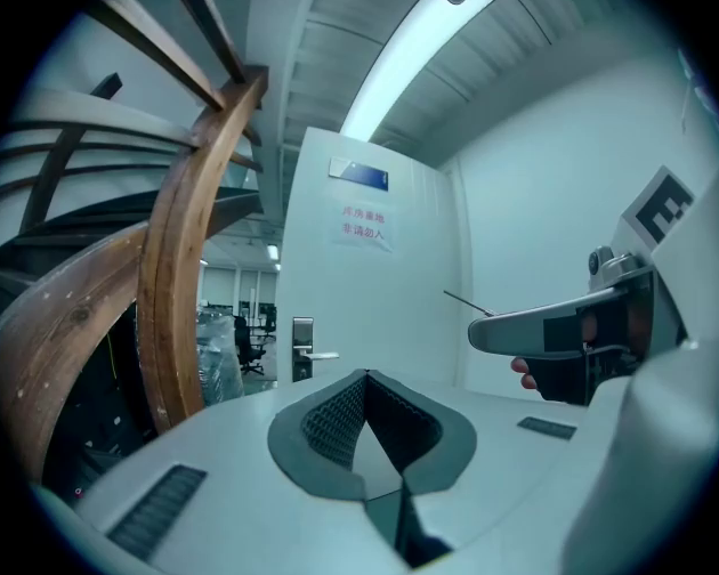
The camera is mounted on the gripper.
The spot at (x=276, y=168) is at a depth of 127.1 centimetres.
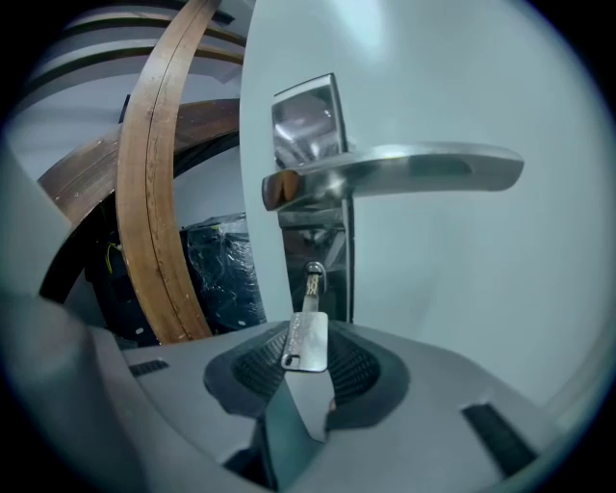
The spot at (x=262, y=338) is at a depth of 7.6 centimetres.
